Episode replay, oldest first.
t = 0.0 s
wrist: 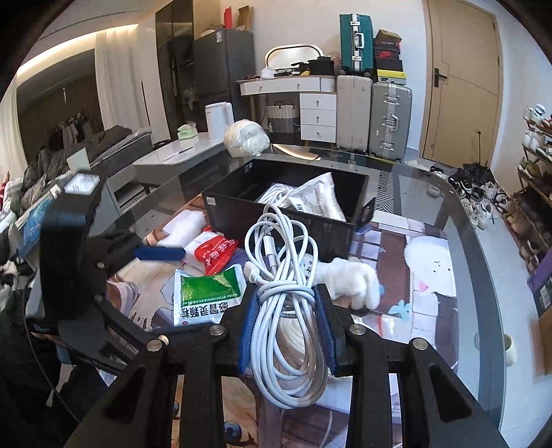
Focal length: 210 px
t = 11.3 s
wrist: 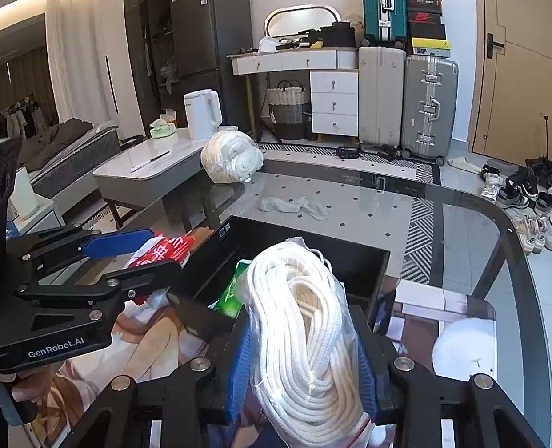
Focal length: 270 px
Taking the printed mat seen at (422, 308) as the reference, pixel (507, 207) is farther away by 829mm.
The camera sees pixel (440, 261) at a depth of 318mm.
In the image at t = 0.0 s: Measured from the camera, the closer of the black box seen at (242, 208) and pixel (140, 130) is the black box seen at (242, 208).
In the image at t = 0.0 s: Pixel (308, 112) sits 1697mm from the camera.
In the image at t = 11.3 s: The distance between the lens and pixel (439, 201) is 461mm.
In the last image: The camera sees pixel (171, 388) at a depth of 64mm.
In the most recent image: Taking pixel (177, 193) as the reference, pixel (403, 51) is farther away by 782mm.
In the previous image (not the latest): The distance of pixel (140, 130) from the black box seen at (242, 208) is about 2062mm.
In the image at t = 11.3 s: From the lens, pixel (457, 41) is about 1357mm away.
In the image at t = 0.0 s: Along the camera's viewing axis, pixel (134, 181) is 1493mm out.
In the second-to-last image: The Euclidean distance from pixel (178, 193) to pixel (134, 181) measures 1625mm.
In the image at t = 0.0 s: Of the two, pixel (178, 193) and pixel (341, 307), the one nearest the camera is pixel (341, 307).
